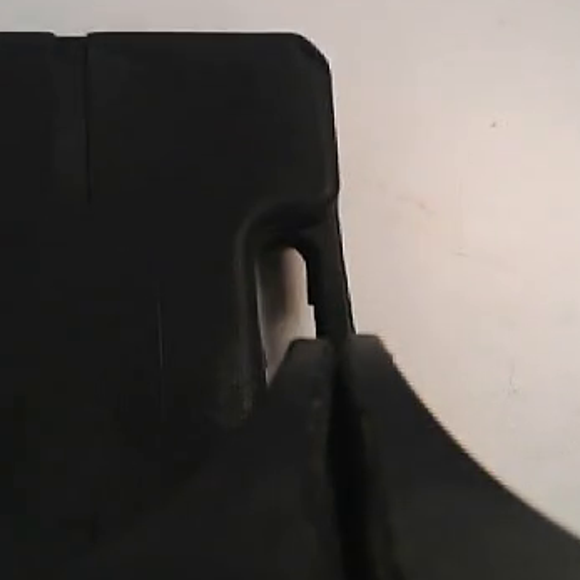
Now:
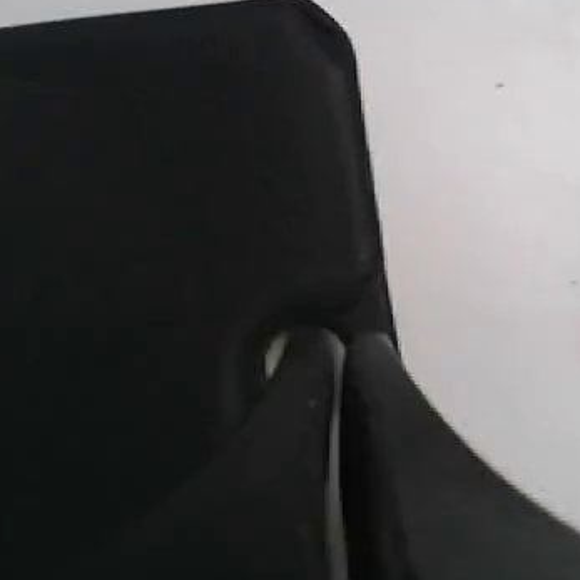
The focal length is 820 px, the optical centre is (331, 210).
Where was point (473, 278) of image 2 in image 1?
out of view
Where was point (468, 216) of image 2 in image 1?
out of view
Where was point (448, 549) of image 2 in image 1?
on the gripper
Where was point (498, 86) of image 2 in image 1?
out of view
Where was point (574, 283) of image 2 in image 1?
out of view
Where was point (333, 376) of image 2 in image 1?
on the gripper
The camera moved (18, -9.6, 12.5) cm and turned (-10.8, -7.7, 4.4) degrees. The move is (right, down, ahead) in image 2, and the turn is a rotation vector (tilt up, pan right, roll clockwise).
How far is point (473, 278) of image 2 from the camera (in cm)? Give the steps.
Same point in image 1: out of view, so can't triangulate
Depth ≈ 26.7 cm
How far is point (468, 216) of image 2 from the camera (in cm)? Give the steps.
Same point in image 1: out of view, so can't triangulate
Depth ≈ 26.8 cm
